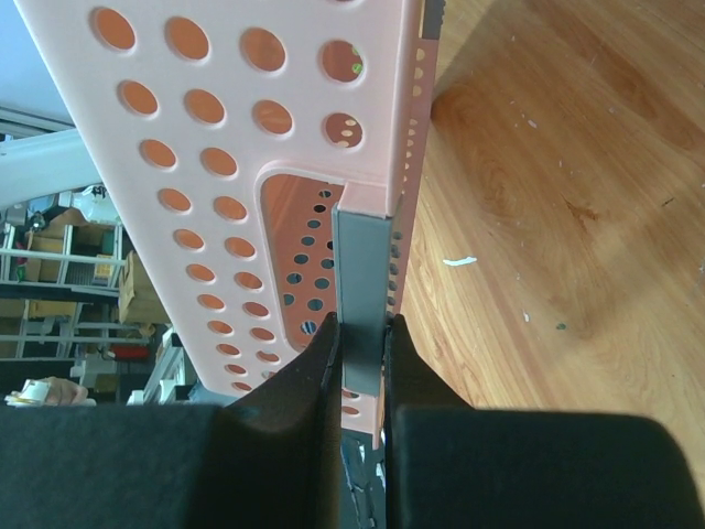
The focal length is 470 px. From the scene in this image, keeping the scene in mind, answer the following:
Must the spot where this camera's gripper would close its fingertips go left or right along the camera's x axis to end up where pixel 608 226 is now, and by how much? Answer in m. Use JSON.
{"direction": "right", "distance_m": 0.135}

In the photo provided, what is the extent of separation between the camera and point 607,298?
24.5 cm

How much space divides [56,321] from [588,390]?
5.05m

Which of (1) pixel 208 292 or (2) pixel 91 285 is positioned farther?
(2) pixel 91 285

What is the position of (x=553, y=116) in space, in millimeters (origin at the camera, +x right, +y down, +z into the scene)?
(126, -93, 287)

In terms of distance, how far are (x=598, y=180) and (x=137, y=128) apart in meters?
0.24

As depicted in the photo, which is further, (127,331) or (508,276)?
(127,331)

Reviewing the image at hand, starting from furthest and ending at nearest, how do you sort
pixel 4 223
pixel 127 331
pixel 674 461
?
pixel 127 331 → pixel 4 223 → pixel 674 461

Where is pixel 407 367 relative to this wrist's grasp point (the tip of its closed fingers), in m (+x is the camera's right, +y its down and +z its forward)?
(0.006, 0.003, -0.051)

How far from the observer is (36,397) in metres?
0.91

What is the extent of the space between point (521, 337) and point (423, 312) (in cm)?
9.5

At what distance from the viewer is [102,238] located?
4.42 meters

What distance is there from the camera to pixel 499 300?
12.11 inches

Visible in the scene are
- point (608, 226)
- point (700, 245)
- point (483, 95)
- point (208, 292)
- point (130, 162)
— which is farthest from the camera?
point (483, 95)

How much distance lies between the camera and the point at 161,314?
139.59 inches

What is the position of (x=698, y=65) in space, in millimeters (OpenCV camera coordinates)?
(170, -98, 218)

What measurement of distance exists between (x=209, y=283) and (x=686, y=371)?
21.3 centimetres

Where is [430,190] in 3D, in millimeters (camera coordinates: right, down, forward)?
(63, -60, 380)

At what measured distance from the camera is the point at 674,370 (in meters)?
0.21

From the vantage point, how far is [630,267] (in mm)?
236

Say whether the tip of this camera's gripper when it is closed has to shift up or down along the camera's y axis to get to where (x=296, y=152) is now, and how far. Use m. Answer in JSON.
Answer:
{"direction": "up", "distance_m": 0.043}

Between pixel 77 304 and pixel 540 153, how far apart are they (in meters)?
4.95

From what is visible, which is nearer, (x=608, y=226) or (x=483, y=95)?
(x=608, y=226)

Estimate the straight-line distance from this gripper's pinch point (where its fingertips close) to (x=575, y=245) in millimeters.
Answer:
172

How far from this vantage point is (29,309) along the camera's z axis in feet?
14.25

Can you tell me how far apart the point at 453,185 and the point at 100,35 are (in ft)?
0.95

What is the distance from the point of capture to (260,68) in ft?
0.31
